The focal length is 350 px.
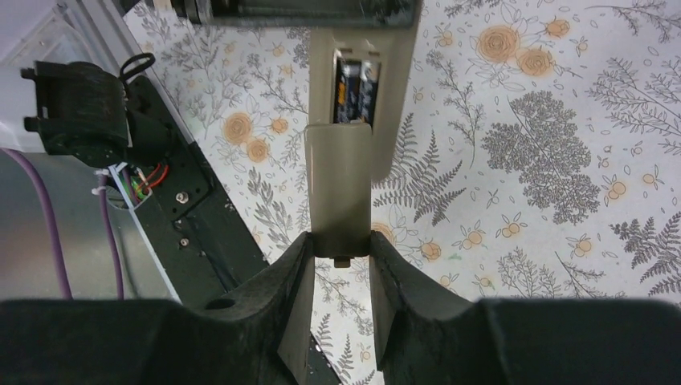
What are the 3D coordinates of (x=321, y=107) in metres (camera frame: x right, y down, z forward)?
(-0.011, -0.045, 0.175)

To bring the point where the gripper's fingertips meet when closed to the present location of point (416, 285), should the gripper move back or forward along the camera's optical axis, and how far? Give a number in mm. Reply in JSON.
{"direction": "back", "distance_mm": 64}

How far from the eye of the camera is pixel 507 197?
334 millimetres

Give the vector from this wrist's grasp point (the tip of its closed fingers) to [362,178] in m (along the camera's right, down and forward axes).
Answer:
(0.008, -0.025, -0.015)

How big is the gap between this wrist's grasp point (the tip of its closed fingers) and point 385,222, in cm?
21.8

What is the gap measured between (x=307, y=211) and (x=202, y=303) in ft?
0.545

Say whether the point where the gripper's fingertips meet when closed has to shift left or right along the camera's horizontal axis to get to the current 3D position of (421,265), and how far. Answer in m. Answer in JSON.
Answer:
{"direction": "right", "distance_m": 0.079}

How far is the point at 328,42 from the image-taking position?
0.509 ft

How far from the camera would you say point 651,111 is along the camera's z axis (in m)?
0.310

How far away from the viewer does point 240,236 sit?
0.405 m

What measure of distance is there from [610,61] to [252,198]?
0.389 meters

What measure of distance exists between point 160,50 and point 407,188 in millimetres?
382

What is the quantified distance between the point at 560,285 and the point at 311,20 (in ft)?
1.034

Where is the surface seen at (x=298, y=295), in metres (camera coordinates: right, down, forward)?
(-0.012, 0.027, 0.093)

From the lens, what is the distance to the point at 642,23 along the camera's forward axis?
12.54 inches

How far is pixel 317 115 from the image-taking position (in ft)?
0.589

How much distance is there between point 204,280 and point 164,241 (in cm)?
7.5

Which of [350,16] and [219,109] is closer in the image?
[350,16]

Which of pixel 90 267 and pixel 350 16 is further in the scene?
pixel 90 267

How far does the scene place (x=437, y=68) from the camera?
0.364 meters

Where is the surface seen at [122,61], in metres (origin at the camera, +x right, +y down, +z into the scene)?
(-0.308, -0.188, 0.479)

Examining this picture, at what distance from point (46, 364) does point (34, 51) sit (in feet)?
2.331

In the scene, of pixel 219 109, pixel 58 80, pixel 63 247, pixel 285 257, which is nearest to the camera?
pixel 285 257

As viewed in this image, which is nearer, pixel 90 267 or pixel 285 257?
pixel 285 257

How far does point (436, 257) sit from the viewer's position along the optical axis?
346 mm

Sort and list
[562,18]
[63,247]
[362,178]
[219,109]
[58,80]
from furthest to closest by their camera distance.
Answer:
[63,247], [219,109], [562,18], [58,80], [362,178]

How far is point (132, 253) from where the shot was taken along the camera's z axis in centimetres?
44.3
